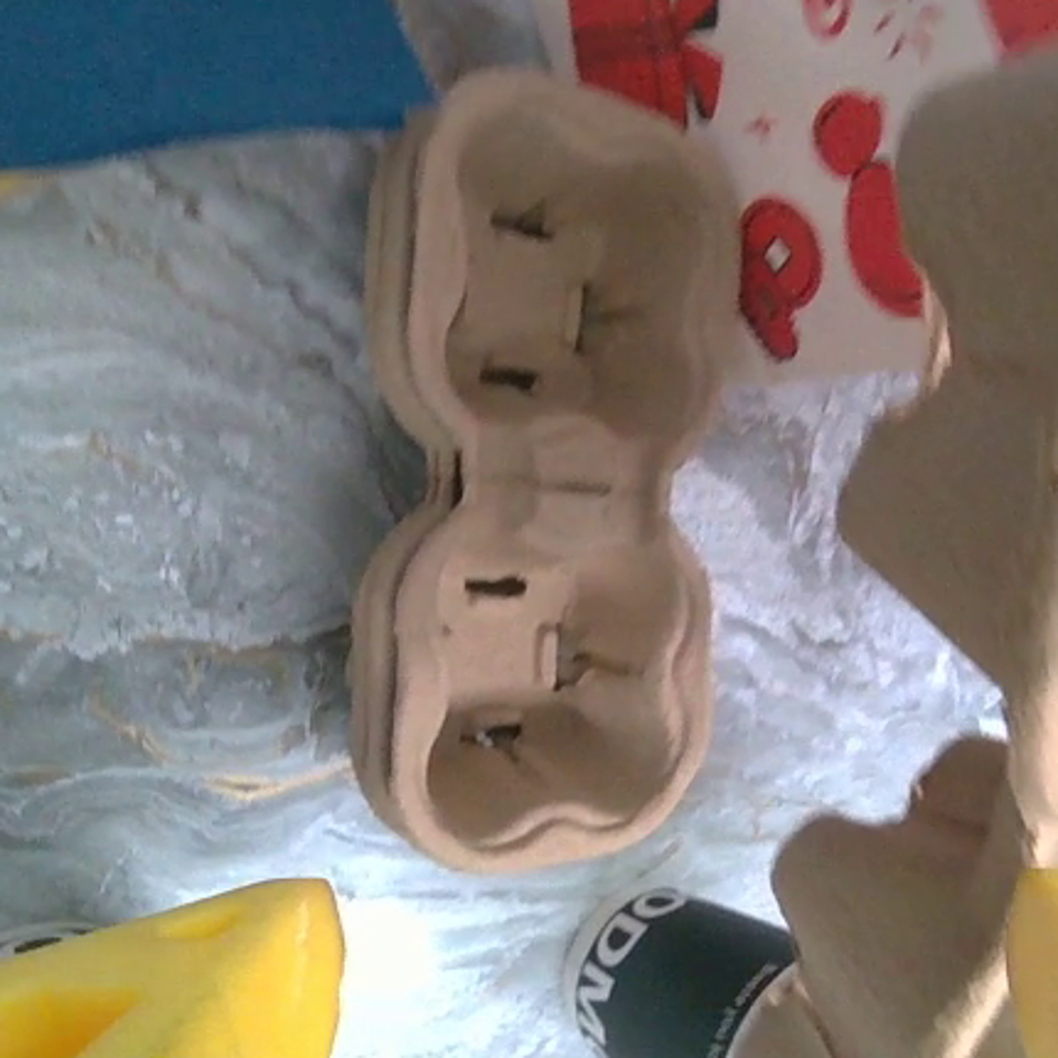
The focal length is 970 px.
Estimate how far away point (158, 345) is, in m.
0.254
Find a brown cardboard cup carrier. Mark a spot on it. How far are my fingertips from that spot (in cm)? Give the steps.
Where the fingertips would meet: at (670, 928), depth ~ 9.3 cm
Brown cardboard cup carrier: at (554, 232), depth ~ 30.0 cm
Ahead = object depth - fingertip depth = 30.0 - 9.3 = 20.7 cm
Right of the fingertips ~ -3.3 cm
Down from the fingertips ~ -13.8 cm
Distance = sqrt(ahead**2 + right**2 + down**2) = sqrt(20.7**2 + (-3.3)**2 + (-13.8)**2) = 25.1 cm
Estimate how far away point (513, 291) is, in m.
0.296
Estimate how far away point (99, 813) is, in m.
0.254
